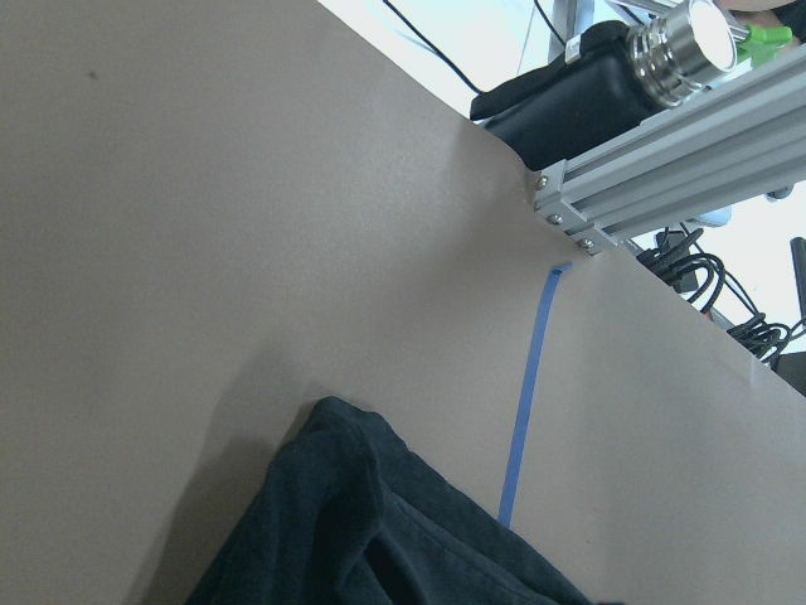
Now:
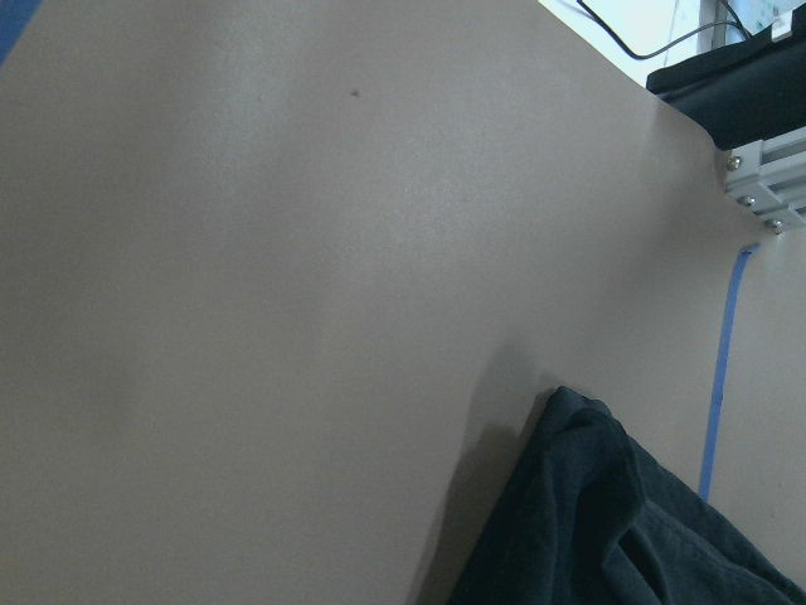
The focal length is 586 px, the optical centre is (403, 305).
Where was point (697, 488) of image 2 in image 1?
[496, 511]
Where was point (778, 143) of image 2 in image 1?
[579, 161]
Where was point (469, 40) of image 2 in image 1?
[242, 40]
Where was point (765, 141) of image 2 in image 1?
[568, 161]
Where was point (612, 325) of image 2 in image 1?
[400, 336]
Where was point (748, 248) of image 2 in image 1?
[559, 267]
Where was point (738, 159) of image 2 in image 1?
[545, 178]
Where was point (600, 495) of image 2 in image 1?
[340, 509]
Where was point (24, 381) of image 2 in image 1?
out of view
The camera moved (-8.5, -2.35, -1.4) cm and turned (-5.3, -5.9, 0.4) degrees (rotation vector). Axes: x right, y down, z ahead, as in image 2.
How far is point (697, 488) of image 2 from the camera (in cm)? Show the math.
Same point in image 1: (496, 511)
Lens distortion: small
Corrected for the turn = (496, 511) rotated by (5.3, 5.9, -0.4) degrees = (557, 455)
Shift in x = 557 - 697 = -140 px
Pixels from centre = 557 - 403 = 154 px
Depth = (focal length × move right - pixels from centre × move ahead) / shift = (586 × (-8.5) - 154 × (-1.4)) / (-140) = (-4981 - (-215.6)) / (-140) = -4765.4 / (-140) = 34.0 cm
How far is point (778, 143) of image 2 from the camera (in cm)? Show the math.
Same point in image 1: (579, 161)
Lens distortion: small
Corrected for the turn = (579, 161) rotated by (5.3, 5.9, -0.4) degrees = (652, 94)
Shift in x = 652 - 778 = -126 px
Pixels from centre = 652 - 403 = 249 px
Depth = (focal length × move right - pixels from centre × move ahead) / shift = (586 × (-8.5) - 249 × (-1.4)) / (-126) = (-4981 - (-348.6)) / (-126) = -4632.4 / (-126) = 36.8 cm
